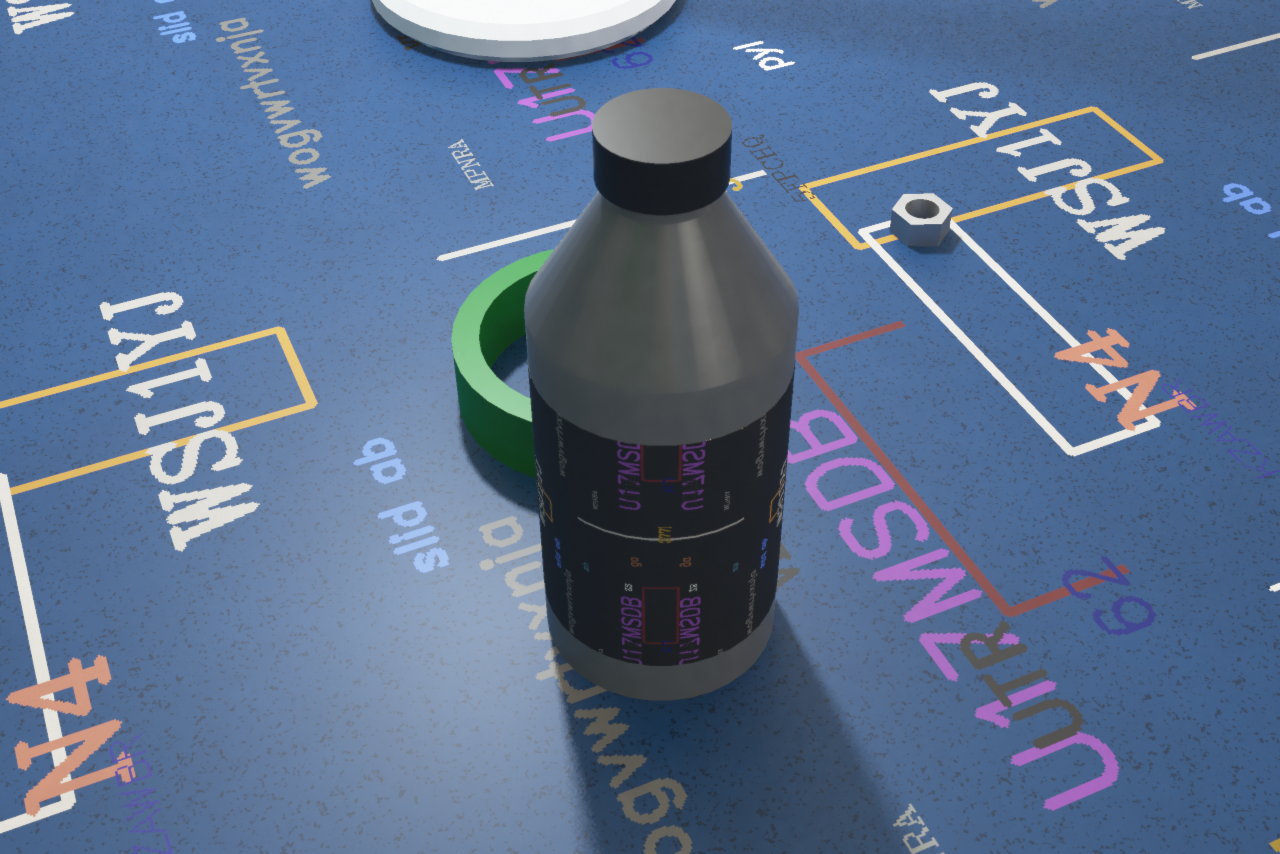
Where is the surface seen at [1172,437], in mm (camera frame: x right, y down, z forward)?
(169, 3, 487)

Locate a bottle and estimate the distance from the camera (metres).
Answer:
[661,409], 0.341 metres

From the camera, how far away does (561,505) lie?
379 millimetres

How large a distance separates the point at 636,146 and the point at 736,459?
79 mm

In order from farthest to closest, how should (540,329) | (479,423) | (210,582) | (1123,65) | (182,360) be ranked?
(1123,65)
(182,360)
(479,423)
(210,582)
(540,329)

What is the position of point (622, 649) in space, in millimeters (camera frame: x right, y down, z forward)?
(-5, 58, 401)

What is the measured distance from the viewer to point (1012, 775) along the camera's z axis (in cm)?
39.5

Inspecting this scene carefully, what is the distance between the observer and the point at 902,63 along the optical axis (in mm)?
658

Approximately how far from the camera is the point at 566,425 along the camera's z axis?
35.6 cm

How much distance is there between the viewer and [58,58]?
0.666 m

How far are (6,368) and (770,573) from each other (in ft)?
0.908

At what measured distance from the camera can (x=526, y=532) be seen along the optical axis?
0.459 metres

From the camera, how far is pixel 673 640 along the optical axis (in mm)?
396

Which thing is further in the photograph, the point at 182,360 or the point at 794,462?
the point at 182,360

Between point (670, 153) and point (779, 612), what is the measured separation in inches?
6.40

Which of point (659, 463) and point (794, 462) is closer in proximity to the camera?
point (659, 463)

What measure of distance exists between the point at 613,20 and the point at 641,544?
13.81 inches

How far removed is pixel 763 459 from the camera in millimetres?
367
